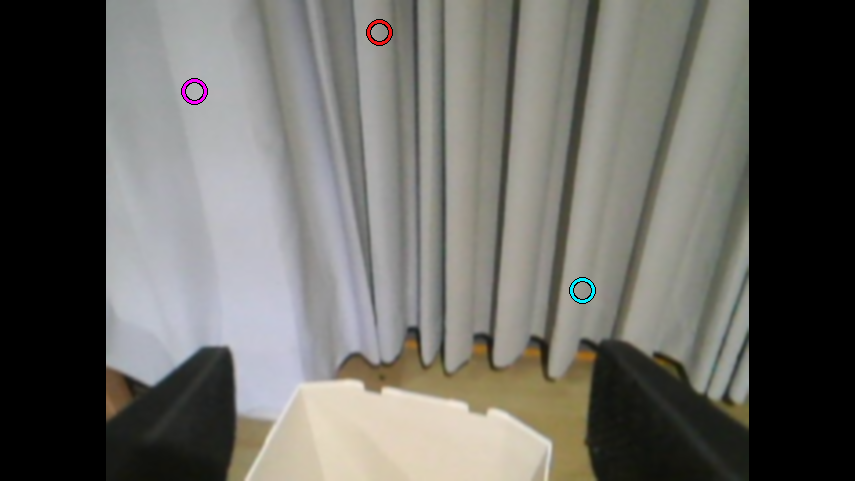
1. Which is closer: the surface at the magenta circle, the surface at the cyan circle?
the surface at the magenta circle
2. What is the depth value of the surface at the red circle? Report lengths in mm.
approximately 973 mm
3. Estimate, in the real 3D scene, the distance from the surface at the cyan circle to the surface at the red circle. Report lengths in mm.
approximately 601 mm
